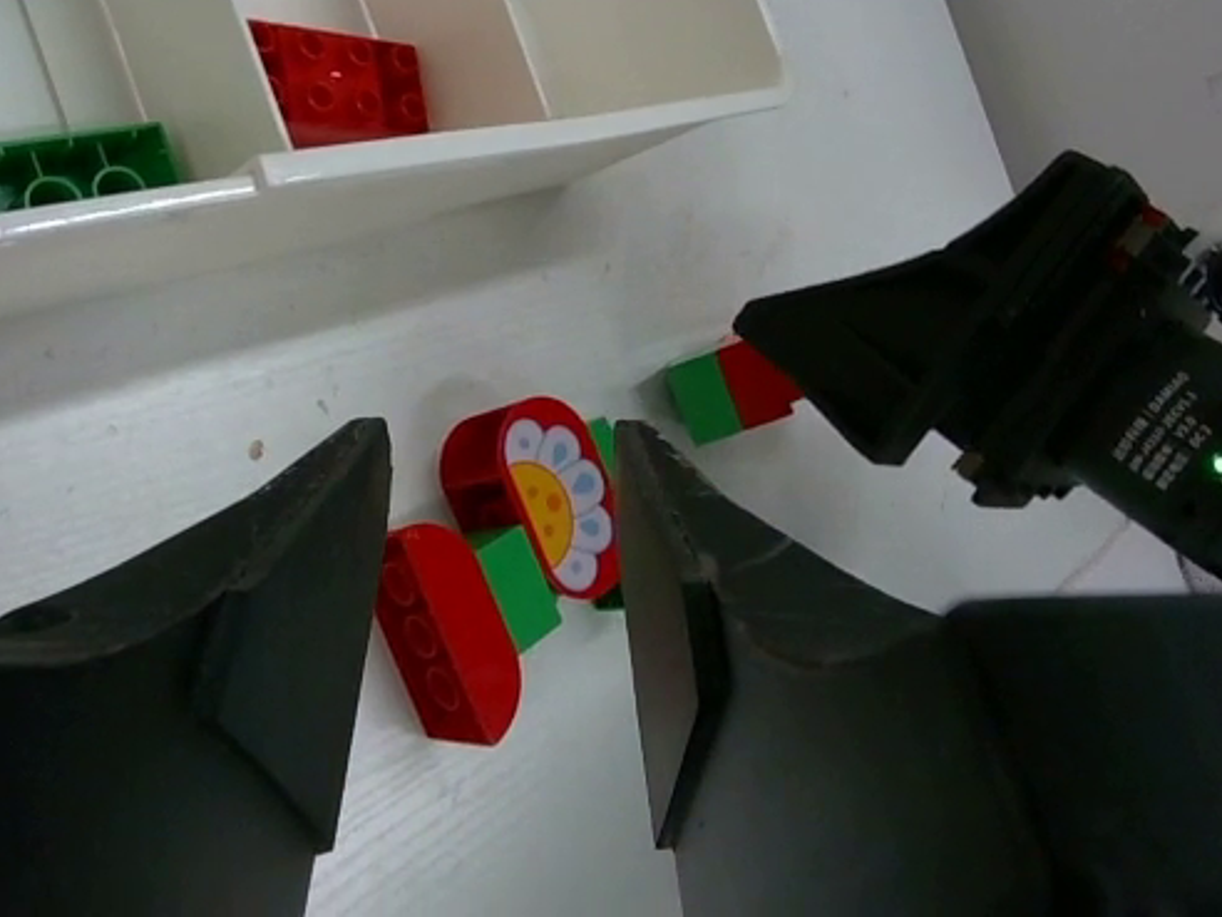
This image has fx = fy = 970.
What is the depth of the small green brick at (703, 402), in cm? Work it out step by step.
Actual size ≈ 3.1 cm
Edges: (688, 359), (716, 438)
Apparent size = √((716 - 688)² + (438 - 359)²) = 84 px
Distance = focal length · actual size / apparent size = 970 · 3.1 / 84 = 35.8 cm
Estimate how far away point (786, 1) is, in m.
0.520
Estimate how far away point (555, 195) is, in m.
0.368
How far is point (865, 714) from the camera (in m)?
0.046
